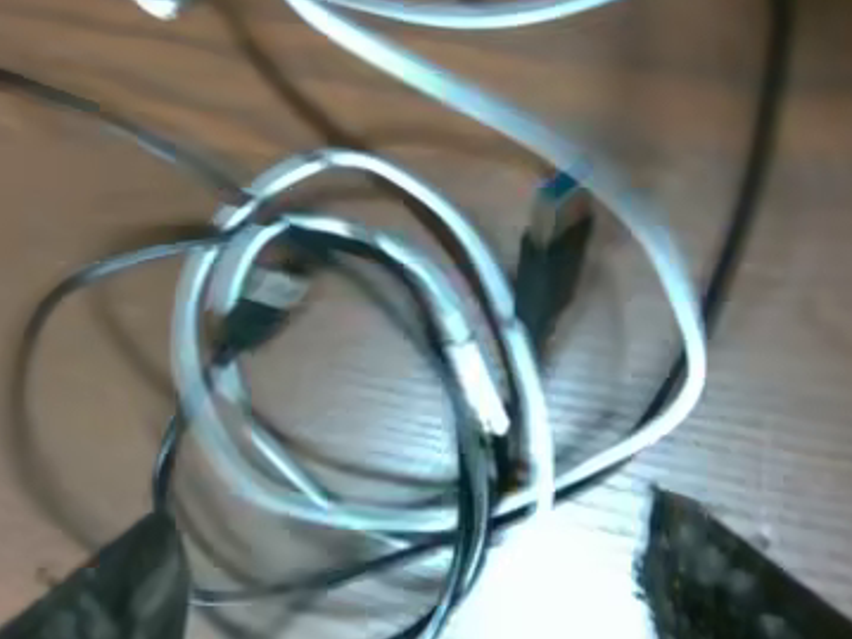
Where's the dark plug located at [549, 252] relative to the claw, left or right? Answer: right
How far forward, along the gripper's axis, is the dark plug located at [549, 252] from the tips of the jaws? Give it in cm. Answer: around 11.2 centimeters
